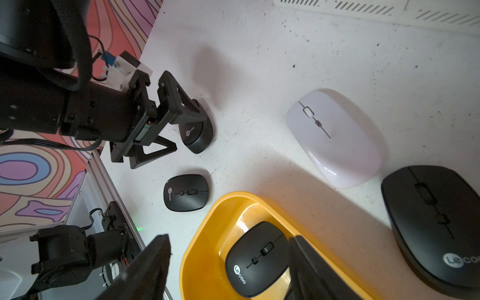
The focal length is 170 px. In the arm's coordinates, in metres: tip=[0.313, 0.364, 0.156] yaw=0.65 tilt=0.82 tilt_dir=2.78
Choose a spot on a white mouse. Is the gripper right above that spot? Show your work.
White mouse: at (339, 147)
Spot straight below the gripper: (274, 221)
Error right in the picture ≈ 0.063 m
Error up in the picture ≈ 0.073 m
Picture right, in the arm's axes = (cos(yaw), sin(yaw)) = (cos(0.65), sin(0.65)) = (0.796, 0.605)
Picture up, in the arm's axes = (-sin(yaw), cos(yaw)) = (-0.605, 0.796)
Move = error right * picture right + error up * picture up = 0.063 * (0.796, 0.605) + 0.073 * (-0.605, 0.796) = (0.006, 0.096) m
New position = tip + move = (0.313, 0.364) + (0.006, 0.096) = (0.319, 0.460) m
Length of the move = sqrt(0.006^2 + 0.096^2) = 0.096 m
Lined up (within 0.02 m)? 0.096 >= 0.02, so no
